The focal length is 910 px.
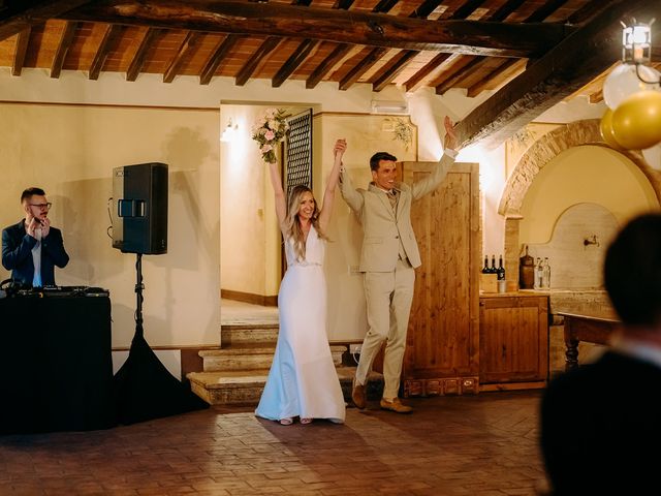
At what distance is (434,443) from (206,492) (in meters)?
1.78

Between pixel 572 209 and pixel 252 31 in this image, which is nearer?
pixel 252 31

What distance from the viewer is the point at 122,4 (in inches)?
227

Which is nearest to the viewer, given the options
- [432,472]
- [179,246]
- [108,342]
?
[432,472]

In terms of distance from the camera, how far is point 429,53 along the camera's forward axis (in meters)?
7.46

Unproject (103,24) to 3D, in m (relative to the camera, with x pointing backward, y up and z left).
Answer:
(-6.59, 1.63, 1.65)

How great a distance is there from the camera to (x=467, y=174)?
7.78 meters

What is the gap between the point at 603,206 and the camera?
8.94 m

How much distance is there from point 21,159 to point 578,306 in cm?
506

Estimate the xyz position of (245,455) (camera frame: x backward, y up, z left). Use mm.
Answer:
(-5703, -1305, 537)

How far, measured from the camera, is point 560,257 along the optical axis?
8805 millimetres

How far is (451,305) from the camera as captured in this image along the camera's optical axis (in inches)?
304

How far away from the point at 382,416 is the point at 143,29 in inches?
135

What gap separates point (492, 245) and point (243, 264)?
12.6ft

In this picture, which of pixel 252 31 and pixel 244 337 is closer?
pixel 252 31

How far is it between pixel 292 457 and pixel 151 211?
2.14 metres

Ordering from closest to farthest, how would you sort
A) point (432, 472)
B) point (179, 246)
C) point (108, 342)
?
point (432, 472)
point (108, 342)
point (179, 246)

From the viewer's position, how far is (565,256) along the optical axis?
8812 millimetres

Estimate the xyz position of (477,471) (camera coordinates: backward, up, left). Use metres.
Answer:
(-5.34, -1.32, -0.87)

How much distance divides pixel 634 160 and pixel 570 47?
9.94 ft

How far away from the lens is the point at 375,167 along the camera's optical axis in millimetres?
7164

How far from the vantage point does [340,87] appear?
8094 mm

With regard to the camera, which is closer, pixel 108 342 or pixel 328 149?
pixel 108 342
